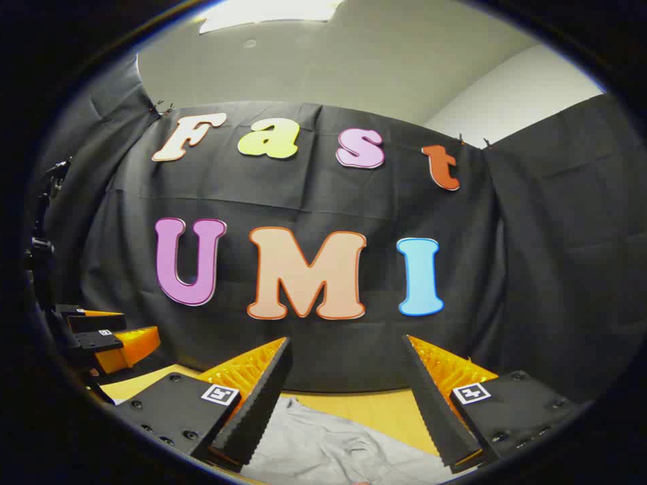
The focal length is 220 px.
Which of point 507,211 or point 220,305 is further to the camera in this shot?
point 507,211

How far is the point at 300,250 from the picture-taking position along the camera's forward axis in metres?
0.67

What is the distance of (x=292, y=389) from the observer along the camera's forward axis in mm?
573

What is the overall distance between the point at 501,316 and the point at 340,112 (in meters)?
1.37

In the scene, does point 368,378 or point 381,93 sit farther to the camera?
point 381,93

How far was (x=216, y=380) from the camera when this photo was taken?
7.8 cm

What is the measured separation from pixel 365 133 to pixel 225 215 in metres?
0.76

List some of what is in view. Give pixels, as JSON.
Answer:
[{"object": "garment", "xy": [334, 448]}, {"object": "dark stand", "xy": [41, 263]}]

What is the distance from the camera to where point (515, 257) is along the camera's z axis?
712mm

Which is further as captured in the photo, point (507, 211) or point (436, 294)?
point (507, 211)

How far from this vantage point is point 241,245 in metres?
0.66

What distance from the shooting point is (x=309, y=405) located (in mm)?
488

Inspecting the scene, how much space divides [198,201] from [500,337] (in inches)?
52.76

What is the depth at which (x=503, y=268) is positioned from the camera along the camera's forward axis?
734 mm

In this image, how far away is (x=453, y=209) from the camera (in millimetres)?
846

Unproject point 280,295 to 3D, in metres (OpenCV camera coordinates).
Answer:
(-0.137, 0.183, 0.641)

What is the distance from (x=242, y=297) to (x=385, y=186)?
0.69 m

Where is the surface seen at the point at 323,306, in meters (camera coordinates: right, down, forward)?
(-0.002, 0.223, 0.638)
